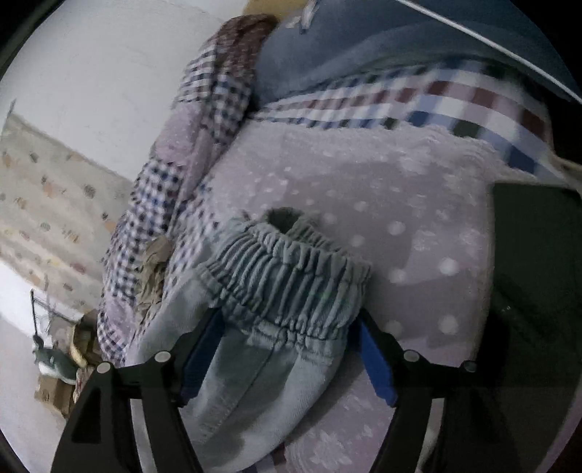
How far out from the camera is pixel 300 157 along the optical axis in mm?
315

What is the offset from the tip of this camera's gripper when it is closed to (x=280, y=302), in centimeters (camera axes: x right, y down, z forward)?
(-0.4, -1.1, -1.8)

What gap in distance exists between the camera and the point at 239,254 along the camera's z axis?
0.388ft

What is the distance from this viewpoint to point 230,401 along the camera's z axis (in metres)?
0.11

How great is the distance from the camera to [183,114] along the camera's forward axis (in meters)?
0.62

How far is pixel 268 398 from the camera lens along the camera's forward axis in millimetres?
112

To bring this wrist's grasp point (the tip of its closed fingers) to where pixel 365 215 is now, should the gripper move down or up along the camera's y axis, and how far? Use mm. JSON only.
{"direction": "up", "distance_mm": 65}

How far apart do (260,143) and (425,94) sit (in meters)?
0.40

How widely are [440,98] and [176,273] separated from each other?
1.959 feet

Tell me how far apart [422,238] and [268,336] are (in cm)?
10.5

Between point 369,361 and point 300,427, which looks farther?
point 300,427

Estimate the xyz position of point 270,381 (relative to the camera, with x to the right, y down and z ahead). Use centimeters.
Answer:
(-0.9, 7.3, 11.3)

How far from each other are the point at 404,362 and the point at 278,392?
7.7 centimetres

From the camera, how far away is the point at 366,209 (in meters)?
0.16

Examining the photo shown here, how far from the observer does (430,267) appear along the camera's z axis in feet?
0.35

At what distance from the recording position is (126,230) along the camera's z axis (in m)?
0.75

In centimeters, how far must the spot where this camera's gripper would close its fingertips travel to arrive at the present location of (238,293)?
3.3

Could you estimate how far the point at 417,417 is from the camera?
4.3cm

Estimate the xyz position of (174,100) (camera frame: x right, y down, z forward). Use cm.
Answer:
(-45.9, -62.7, 68.5)

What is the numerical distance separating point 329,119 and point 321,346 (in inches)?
12.91

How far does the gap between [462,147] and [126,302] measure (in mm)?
1150

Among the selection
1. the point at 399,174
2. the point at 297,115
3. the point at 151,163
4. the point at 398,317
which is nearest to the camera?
the point at 398,317

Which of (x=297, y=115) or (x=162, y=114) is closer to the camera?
(x=297, y=115)

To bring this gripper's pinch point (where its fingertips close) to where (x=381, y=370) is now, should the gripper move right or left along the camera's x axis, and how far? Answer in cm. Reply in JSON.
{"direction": "right", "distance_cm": 3.5}

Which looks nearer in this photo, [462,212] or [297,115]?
[462,212]

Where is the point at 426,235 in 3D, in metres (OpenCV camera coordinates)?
(0.083, -0.010, 0.115)

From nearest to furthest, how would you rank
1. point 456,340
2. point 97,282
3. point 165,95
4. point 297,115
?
point 456,340, point 297,115, point 165,95, point 97,282
